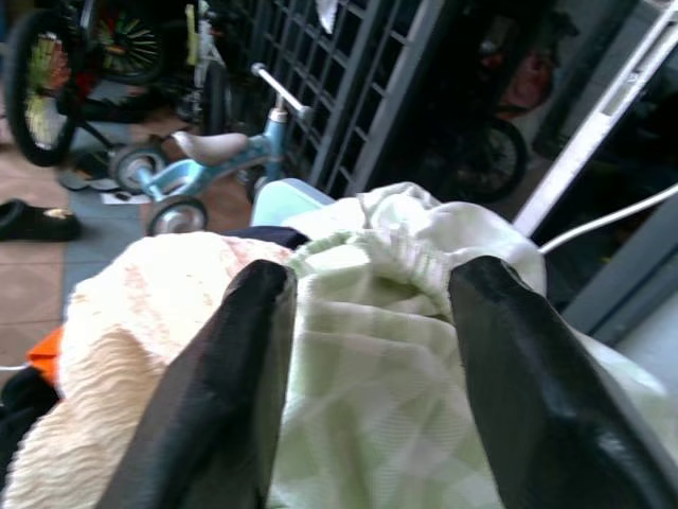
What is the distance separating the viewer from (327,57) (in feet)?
4.294

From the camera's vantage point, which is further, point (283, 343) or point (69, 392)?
point (69, 392)

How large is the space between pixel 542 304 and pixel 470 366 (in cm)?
2.4

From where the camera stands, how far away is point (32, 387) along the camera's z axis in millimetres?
219

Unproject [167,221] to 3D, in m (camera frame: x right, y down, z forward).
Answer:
(-0.448, -0.073, 1.125)

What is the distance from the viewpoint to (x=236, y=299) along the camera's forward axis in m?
0.077

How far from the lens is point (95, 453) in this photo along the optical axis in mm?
155

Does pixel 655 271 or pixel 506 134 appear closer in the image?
pixel 655 271

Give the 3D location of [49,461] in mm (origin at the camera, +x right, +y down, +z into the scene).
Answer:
(-106, 78, 157)

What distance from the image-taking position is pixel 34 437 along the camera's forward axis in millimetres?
165

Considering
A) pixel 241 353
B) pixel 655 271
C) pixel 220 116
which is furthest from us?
pixel 220 116

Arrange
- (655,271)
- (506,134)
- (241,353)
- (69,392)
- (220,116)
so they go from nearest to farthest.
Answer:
(241,353), (69,392), (655,271), (506,134), (220,116)

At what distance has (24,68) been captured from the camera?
3.506ft

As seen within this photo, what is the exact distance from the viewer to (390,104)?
41.69 inches

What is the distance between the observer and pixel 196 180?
3.979 feet

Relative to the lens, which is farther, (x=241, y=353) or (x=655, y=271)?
(x=655, y=271)

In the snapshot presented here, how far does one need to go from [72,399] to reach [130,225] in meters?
1.167

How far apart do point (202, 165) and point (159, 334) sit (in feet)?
3.595

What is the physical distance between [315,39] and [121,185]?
75.9 centimetres

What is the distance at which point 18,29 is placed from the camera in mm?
1058

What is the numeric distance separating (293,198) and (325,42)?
1014 millimetres

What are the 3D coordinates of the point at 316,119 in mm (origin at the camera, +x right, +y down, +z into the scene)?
(-70, -414, 1368)

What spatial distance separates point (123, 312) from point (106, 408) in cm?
4.7
